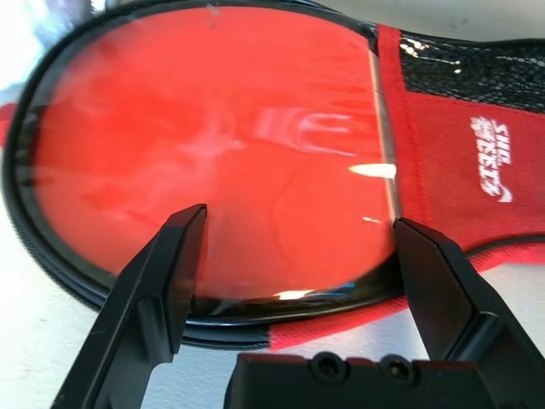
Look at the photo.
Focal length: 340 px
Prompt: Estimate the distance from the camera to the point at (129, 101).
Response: 142 millimeters

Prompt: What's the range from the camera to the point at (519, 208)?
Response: 133 millimeters

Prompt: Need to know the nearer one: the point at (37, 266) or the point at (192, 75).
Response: The point at (37, 266)

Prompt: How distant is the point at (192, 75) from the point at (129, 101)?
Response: 30 millimeters

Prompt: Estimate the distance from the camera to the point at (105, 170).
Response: 129 millimeters

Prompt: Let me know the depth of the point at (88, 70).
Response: 144 millimeters

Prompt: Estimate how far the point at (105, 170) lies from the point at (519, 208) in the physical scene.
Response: 163 millimeters

